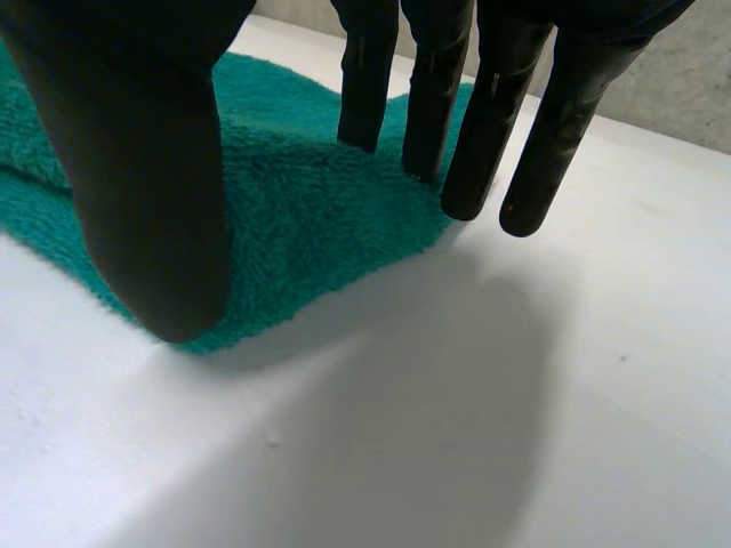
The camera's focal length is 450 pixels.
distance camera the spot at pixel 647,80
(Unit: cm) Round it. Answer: 54 cm
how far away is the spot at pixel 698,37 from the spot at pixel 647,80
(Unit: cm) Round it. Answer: 6 cm
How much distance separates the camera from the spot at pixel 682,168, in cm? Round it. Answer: 44 cm
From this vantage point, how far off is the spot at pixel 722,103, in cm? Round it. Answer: 50 cm
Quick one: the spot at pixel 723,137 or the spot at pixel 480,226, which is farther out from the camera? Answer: the spot at pixel 723,137
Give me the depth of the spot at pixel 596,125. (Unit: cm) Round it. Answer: 52 cm
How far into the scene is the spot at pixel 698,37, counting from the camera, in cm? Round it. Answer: 50 cm
